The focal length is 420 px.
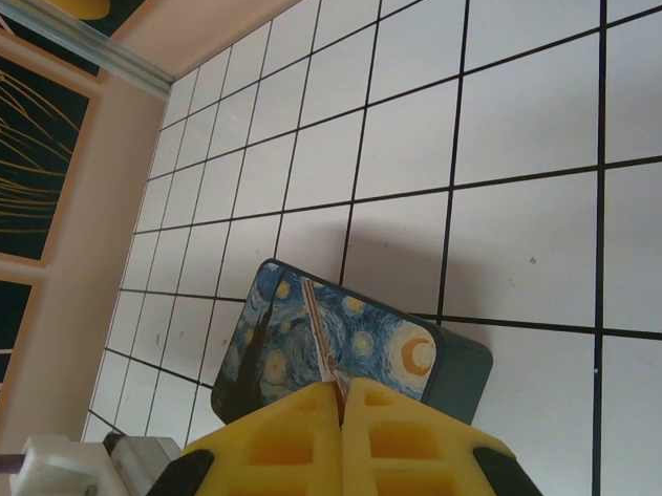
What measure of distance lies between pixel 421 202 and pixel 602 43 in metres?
0.158

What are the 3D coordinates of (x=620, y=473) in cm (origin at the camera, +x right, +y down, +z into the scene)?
(14.9, 11.6, 21.0)

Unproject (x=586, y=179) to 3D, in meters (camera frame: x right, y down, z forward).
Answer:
(0.160, -0.043, 0.257)

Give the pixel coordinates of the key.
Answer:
(319,325)

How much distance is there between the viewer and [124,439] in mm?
181

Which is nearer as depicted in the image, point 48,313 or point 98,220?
point 48,313

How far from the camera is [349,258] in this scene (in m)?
0.372

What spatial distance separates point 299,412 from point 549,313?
0.225m

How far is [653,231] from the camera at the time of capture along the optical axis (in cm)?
22.8

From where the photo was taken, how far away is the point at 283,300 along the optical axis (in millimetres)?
301

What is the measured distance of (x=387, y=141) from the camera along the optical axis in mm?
379

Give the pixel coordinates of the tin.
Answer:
(351, 347)

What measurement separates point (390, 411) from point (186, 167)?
0.648m

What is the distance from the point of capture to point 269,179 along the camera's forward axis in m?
0.490

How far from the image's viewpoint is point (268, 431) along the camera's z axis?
0.230ft

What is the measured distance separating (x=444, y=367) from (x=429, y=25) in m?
0.317

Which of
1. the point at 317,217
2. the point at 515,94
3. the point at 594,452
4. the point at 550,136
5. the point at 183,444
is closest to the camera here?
the point at 594,452

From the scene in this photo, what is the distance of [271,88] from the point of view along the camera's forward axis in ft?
1.772

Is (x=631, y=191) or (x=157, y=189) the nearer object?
(x=631, y=191)
